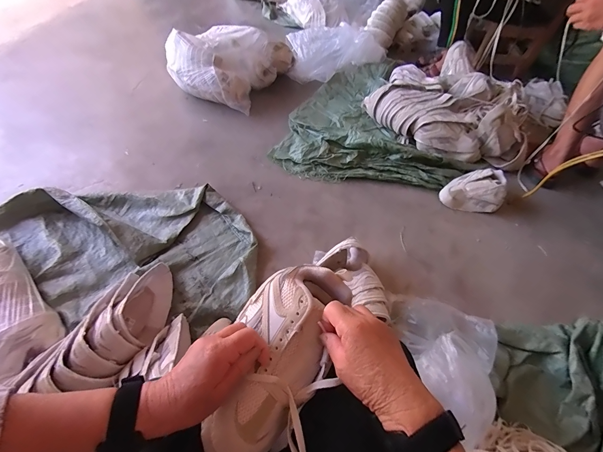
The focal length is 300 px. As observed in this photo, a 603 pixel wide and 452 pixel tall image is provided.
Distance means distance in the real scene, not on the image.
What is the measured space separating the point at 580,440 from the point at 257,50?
5.369 ft

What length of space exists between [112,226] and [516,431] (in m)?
1.13

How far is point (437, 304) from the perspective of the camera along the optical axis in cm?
84.0

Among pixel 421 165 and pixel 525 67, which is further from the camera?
pixel 525 67

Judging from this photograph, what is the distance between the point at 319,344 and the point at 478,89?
1.30 m

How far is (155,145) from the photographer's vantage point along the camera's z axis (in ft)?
3.69

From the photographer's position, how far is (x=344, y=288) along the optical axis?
1.298 feet

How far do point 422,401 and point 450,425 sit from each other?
1.04 inches

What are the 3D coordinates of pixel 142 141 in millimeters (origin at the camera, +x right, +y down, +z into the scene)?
(-606, -322, 1132)

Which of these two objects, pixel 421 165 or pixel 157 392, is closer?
pixel 157 392

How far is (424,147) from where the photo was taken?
3.923ft

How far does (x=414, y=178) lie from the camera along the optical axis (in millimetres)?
1107

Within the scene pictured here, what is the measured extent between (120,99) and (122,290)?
91.7 cm

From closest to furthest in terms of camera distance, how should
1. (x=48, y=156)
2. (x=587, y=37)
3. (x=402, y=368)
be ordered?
1. (x=402, y=368)
2. (x=48, y=156)
3. (x=587, y=37)

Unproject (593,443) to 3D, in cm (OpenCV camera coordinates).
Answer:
(66.6, 49.6, 68.0)

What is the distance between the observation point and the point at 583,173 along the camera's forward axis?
47.00 inches

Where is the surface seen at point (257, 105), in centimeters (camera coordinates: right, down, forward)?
(-20.8, -56.6, 139.9)

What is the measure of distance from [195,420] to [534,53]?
201.5 cm

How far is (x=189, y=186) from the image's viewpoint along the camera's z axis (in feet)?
3.50

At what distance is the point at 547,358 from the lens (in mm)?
799

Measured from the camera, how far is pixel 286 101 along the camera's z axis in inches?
60.77

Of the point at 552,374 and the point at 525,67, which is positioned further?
the point at 525,67

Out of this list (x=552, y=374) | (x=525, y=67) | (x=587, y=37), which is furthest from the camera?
(x=525, y=67)
